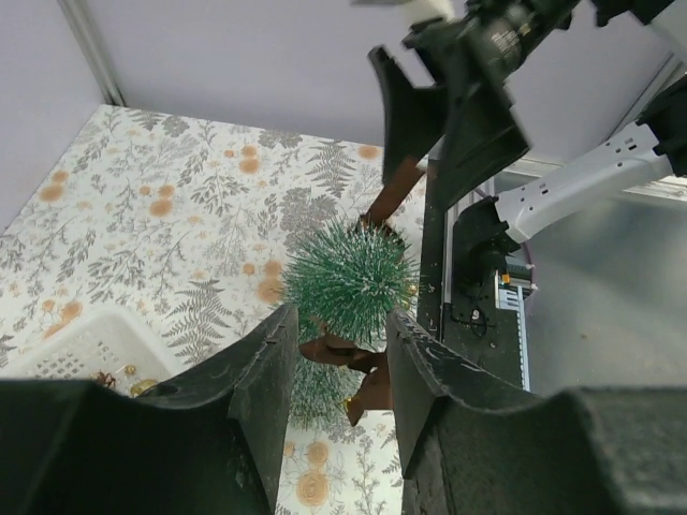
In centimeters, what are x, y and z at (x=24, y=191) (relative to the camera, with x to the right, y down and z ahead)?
(-56.5, -12.3, 72.8)

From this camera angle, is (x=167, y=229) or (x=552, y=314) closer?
(x=552, y=314)

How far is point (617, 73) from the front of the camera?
70.6 centimetres

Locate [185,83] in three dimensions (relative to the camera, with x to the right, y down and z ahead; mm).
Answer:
(-330, -368, 857)

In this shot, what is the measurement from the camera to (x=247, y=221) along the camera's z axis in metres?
0.742

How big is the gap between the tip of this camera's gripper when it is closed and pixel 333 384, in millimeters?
462

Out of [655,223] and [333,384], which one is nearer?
[333,384]

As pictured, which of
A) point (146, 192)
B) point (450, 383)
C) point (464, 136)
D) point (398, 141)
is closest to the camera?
point (450, 383)

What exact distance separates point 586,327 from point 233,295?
566 millimetres

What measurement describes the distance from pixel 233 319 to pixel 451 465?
2.002ft

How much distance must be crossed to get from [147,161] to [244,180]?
19.5 cm

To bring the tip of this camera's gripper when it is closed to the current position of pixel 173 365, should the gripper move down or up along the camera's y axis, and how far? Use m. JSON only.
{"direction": "down", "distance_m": 0.104}

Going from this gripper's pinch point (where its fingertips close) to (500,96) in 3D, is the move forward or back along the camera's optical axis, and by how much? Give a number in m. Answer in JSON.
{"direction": "forward", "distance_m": 0.133}

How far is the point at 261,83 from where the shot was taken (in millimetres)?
832

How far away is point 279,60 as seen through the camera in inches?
30.89

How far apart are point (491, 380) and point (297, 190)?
73.0 centimetres

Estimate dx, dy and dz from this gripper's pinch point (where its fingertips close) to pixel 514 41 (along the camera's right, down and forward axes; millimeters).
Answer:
(126, -180, 154)

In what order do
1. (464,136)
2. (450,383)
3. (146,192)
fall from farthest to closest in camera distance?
1. (146,192)
2. (464,136)
3. (450,383)

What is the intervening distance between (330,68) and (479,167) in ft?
1.872

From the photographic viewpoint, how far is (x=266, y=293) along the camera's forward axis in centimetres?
66.7

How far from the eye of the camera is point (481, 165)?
30.9cm

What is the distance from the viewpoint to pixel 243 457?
73mm

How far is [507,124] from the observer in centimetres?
29.4

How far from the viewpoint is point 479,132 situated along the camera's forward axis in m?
0.297

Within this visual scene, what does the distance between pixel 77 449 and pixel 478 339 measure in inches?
25.88

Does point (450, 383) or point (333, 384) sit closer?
point (450, 383)

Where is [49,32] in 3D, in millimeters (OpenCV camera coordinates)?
(-518, -401, 727)
